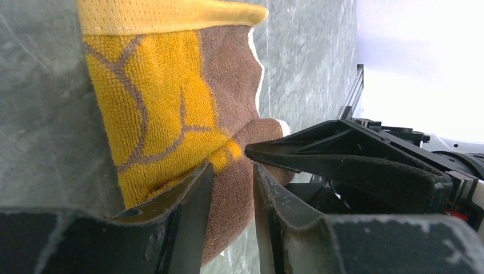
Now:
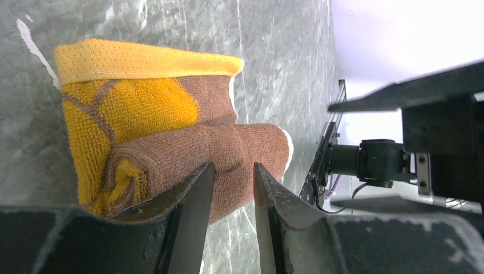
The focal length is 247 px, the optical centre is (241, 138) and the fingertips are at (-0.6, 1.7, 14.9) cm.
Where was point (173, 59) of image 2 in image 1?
[202, 10]
